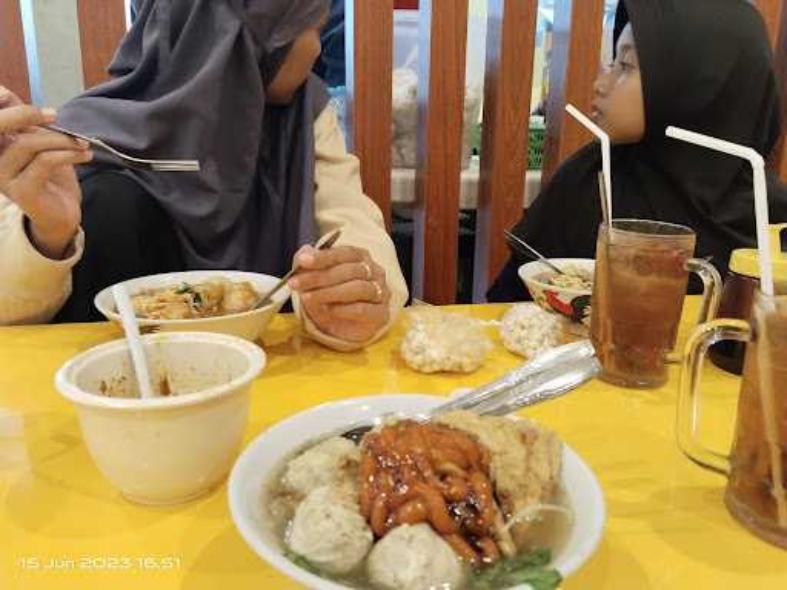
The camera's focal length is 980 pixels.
### Before I pick it up, is the small white bowl near [168, 423] wider than 30 cm?
No

### Before I pick it up, is the glass mug of iced tea near [644, 297] wider than 23 cm?
No

### How wide do my fingers need to spread to hold the white straw near [758, 192]?
0.6 cm

### What's the range from the camera to the small white bowl near [168, 423]?
55.5 cm

